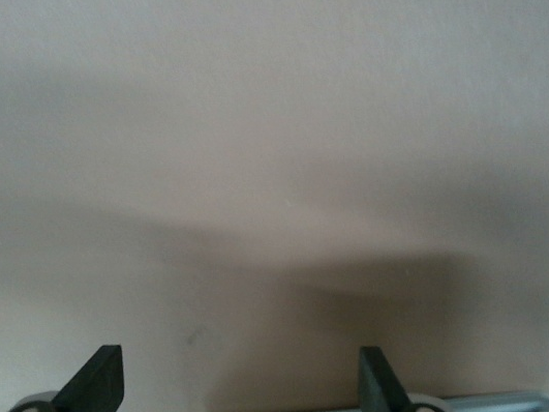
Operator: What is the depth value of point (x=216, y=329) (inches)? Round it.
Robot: about 11 in
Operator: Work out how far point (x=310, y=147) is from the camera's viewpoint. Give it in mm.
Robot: about 249 mm
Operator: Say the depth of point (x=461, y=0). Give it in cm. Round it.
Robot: about 23 cm
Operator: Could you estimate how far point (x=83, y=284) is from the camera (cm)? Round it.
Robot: about 28 cm
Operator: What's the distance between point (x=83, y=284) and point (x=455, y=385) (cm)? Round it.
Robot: about 29 cm
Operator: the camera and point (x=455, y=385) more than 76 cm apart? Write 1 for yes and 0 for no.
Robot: 0
